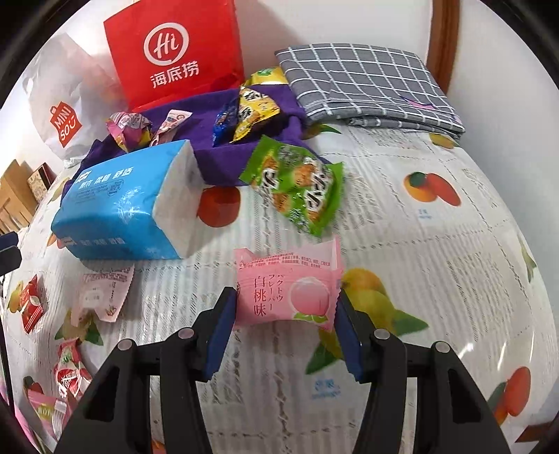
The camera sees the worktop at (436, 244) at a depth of 15 cm.
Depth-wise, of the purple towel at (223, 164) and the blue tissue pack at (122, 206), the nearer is the blue tissue pack.
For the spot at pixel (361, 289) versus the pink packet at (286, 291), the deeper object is the spot at pixel (361, 289).
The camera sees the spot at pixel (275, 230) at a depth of 17 cm.
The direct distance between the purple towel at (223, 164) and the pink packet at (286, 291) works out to 13 cm.
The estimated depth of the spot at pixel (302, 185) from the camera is 15 cm.
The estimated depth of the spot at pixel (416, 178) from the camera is 20 cm.
